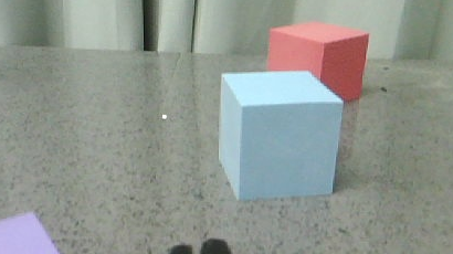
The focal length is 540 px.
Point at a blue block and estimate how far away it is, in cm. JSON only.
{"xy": [281, 115], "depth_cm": 31.1}
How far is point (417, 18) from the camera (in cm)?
60.2
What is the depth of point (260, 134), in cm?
31.4
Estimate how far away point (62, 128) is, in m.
0.420
